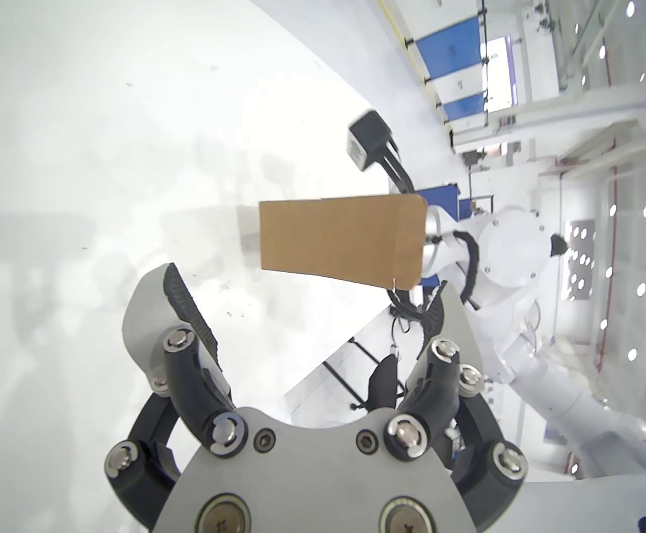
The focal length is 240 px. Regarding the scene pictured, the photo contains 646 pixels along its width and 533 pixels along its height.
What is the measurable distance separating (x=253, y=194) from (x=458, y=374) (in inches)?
12.52

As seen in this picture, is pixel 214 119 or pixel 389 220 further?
pixel 214 119

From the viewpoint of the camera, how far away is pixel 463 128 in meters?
5.340

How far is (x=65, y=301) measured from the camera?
17.5 cm

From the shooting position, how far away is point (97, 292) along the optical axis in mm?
193

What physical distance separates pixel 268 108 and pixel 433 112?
6009 millimetres

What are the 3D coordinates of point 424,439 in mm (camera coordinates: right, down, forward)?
(27, 40, 57)

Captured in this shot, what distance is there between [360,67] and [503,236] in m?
2.753

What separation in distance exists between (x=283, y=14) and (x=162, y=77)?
1780 mm

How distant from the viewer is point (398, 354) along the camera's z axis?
3.016m

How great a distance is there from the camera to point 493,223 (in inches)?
8.81

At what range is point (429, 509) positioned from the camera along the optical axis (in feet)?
0.152

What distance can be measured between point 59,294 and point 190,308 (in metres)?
0.165

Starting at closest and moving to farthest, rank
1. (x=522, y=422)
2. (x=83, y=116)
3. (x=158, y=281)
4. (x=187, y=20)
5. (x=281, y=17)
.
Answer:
(x=158, y=281) < (x=83, y=116) < (x=187, y=20) < (x=281, y=17) < (x=522, y=422)

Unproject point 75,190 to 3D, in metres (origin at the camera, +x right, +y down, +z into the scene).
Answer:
(-0.189, -0.066, 0.178)

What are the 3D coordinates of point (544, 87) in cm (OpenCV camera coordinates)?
(447.7, -361.3, 418.7)

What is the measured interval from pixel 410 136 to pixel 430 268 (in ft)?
13.049

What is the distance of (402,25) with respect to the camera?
10.088 ft

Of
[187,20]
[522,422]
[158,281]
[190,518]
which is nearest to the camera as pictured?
[190,518]

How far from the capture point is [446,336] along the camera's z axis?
0.092 m

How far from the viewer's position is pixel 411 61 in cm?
360.0

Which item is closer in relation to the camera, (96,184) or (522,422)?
(96,184)

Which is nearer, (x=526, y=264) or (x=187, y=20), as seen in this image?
(x=526, y=264)
